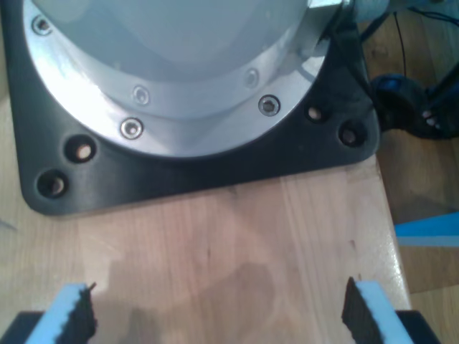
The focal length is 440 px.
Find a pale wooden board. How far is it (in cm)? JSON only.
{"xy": [229, 236], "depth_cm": 18.2}
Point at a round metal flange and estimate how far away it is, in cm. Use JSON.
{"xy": [179, 100], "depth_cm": 15.4}
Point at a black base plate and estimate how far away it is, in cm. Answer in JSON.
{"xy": [215, 162], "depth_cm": 18.2}
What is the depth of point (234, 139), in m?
0.171
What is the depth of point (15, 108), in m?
0.178
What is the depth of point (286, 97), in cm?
17.3
